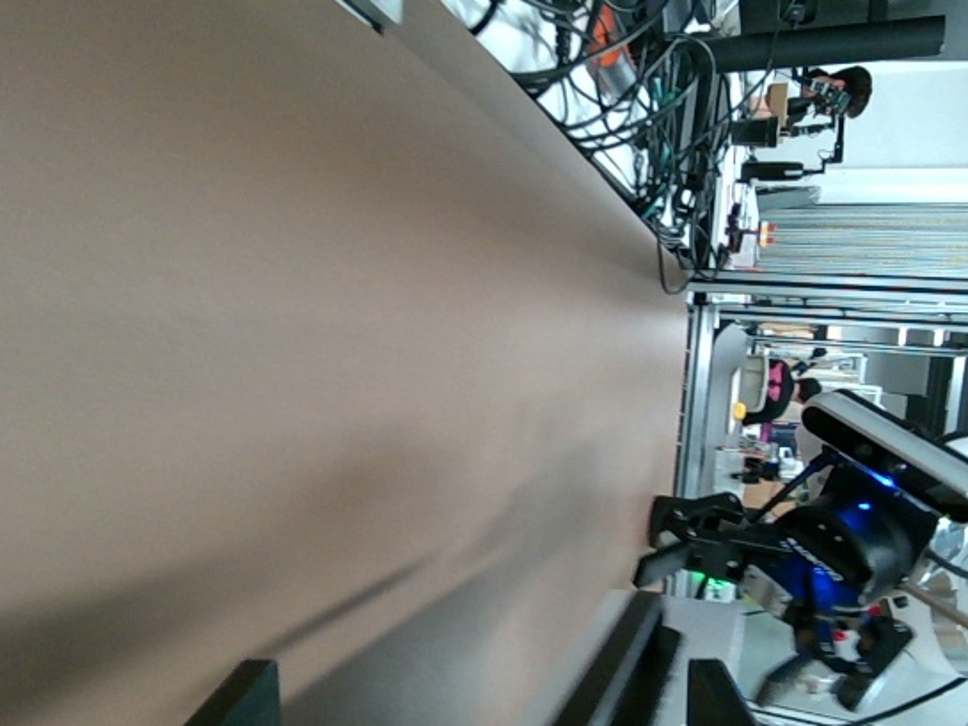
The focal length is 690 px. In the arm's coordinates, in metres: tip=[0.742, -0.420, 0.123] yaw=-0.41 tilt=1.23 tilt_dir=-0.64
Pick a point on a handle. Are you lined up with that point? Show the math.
Handle: pixel (604, 725)
Where the gripper would land, going straight down: (91, 579)
Error right in the image ≈ 0.107 m
Error up in the image ≈ -0.105 m
Image right, in the arm's axes = (cos(yaw), sin(yaw)) = (cos(-0.41), sin(-0.41)) = (0.917, -0.399)
Image up, in the arm's axes = (-sin(yaw), cos(yaw)) = (0.399, 0.917)
Move = error right * image right + error up * image up = 0.107 * (0.917, -0.399) + (-0.105) * (0.399, 0.917) = (0.056, -0.139) m
New position = tip + move = (0.742, -0.420) + (0.056, -0.139) = (0.798, -0.559) m
Distance to move = sqrt(0.056^2 + (-0.139)^2) = 0.150 m
Lined up (within 0.02 m)? 0.150 >= 0.02, so no
